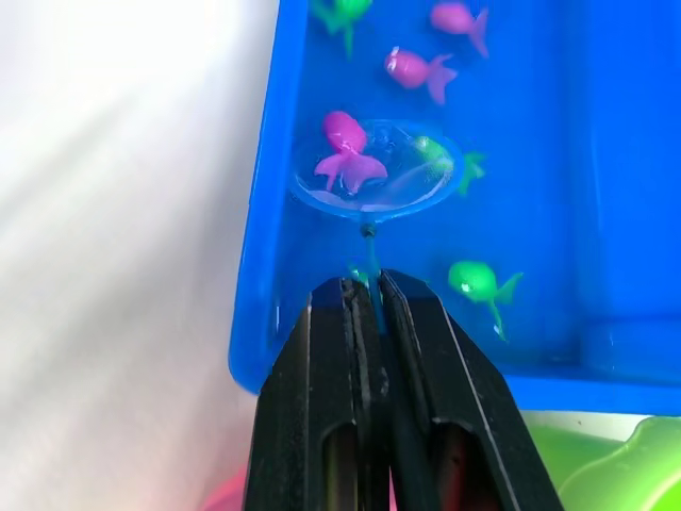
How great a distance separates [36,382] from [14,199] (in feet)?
0.260

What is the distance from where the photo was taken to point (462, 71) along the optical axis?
0.214 meters

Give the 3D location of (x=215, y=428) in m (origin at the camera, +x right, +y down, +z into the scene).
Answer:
(-0.054, 0.076, 0.178)

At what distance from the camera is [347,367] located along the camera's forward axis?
62mm

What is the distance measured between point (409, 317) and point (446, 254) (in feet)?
0.395

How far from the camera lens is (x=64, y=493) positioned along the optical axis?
161mm

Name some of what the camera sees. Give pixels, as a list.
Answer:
- net [375, 170]

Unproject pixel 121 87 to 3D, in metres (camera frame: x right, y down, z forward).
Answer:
(-0.107, -0.081, 0.202)

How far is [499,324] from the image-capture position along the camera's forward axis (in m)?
0.179

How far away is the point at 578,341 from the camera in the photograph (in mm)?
186

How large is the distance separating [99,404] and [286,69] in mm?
153

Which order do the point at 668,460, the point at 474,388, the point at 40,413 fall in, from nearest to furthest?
the point at 474,388 < the point at 668,460 < the point at 40,413

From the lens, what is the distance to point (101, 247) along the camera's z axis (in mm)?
184

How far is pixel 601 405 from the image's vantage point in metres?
0.126

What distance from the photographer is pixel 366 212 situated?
0.153m

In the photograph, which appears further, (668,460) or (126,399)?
(126,399)

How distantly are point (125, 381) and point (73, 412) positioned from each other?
0.022 metres

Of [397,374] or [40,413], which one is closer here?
[397,374]
